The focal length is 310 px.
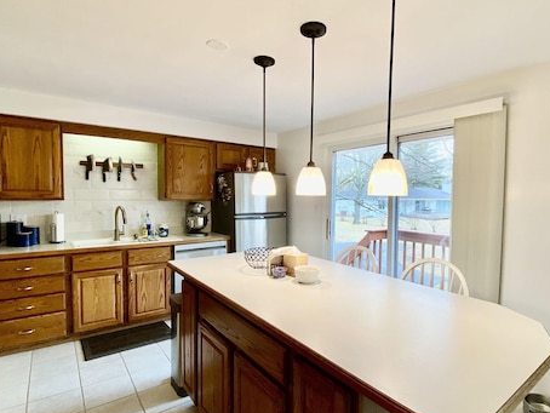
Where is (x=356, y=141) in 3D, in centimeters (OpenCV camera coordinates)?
(90, -70, 324)

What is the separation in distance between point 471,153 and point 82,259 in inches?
137

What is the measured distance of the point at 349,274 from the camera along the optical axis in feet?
6.34

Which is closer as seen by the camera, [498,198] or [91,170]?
[498,198]

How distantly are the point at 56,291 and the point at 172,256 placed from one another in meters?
1.02

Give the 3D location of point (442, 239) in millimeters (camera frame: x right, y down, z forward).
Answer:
(1495, 292, 2579)

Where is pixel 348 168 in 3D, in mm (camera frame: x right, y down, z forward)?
(872, -431, 3509)

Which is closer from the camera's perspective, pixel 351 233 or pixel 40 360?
pixel 40 360

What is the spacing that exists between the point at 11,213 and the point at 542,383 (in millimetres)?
4674

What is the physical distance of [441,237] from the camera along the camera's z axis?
2589mm

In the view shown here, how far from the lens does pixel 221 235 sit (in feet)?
12.8

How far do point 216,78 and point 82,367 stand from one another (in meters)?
2.55

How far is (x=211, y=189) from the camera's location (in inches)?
158

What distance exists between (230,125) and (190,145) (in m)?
0.59

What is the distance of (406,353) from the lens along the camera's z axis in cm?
93

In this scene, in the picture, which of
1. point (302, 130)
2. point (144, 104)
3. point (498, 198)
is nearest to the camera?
point (498, 198)

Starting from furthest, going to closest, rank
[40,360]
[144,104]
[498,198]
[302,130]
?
[302,130]
[144,104]
[40,360]
[498,198]

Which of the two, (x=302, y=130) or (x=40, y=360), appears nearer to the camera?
(x=40, y=360)

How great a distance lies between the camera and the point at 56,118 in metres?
3.14

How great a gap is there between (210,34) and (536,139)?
218 cm

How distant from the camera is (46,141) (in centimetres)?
311

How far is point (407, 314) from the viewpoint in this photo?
49.4 inches

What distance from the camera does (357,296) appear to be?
1.50m
